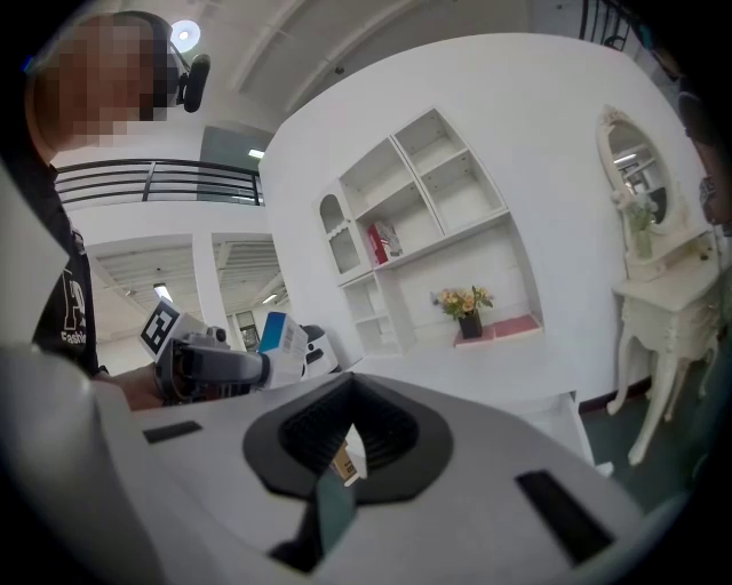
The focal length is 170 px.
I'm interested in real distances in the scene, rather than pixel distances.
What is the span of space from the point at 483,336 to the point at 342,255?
91.8 centimetres

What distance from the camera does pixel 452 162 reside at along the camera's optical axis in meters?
0.631

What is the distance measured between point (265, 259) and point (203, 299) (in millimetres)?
1815

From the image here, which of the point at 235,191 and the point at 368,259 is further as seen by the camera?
the point at 235,191

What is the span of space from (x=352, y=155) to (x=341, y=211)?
0.525m

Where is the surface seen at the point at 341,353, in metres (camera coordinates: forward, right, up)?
(1.598, -0.175, -0.592)

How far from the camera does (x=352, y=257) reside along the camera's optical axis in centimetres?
106.9

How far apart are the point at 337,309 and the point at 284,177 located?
5.523 ft

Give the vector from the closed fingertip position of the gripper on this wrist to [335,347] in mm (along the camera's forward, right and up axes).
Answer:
(1530, -228, -495)

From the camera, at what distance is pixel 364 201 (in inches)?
44.45

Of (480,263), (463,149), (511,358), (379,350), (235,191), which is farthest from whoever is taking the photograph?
(235,191)

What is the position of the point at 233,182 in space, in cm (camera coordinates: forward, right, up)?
(209.7, -197.5, 172.6)

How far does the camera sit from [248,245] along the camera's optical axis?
227.6cm

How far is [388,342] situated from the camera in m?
1.222

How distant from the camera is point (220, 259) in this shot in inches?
90.62

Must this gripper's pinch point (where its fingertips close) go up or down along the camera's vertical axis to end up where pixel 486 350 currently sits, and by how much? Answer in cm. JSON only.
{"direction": "down", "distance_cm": 19.2}

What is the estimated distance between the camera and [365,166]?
93.7 cm

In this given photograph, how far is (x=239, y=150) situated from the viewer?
3060mm

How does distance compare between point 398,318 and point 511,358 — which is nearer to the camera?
point 511,358

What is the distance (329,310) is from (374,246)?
818mm

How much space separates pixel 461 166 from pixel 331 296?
1.336m

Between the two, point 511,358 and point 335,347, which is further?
point 335,347

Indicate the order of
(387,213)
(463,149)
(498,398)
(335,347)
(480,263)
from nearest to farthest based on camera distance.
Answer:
1. (498,398)
2. (463,149)
3. (480,263)
4. (387,213)
5. (335,347)

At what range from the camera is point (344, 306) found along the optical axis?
1466 mm

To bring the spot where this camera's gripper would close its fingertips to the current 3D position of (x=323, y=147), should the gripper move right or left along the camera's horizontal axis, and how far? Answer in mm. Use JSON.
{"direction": "left", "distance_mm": 328}

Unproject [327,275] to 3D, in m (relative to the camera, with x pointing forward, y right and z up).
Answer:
(1.534, -0.288, 0.143)

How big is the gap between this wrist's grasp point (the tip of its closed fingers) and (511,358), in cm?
69.0
